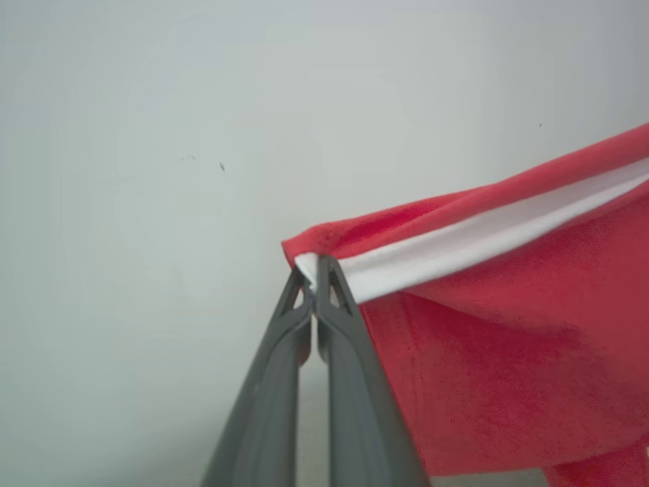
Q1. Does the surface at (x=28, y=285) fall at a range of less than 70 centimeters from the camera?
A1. yes

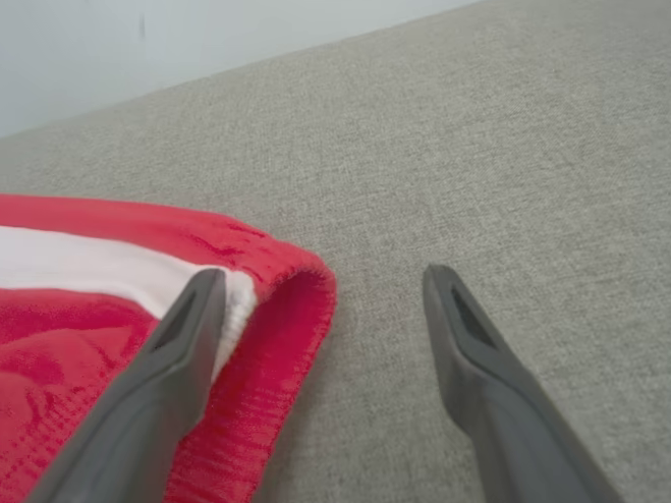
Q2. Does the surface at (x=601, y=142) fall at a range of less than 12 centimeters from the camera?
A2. no

